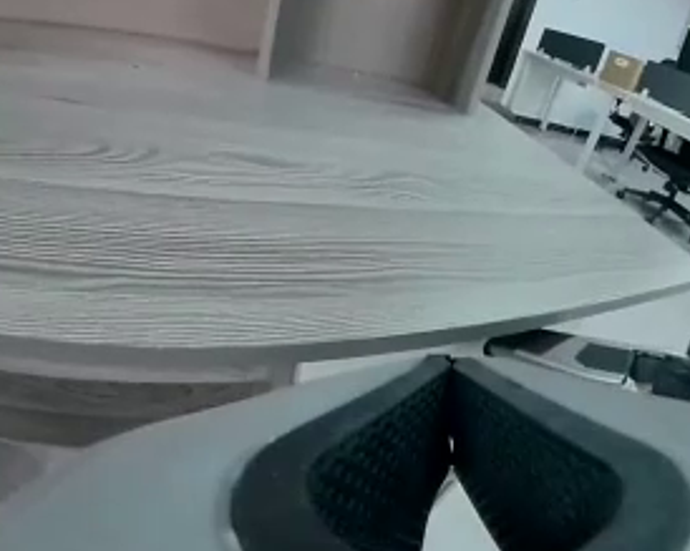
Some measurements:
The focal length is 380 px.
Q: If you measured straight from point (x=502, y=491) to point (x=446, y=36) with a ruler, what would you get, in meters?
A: 0.532 metres
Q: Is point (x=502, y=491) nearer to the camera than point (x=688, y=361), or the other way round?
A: point (x=502, y=491)
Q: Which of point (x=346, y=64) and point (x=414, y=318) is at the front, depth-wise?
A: point (x=414, y=318)
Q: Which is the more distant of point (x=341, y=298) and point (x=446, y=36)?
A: point (x=446, y=36)
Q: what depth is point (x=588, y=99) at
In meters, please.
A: 3.126 metres
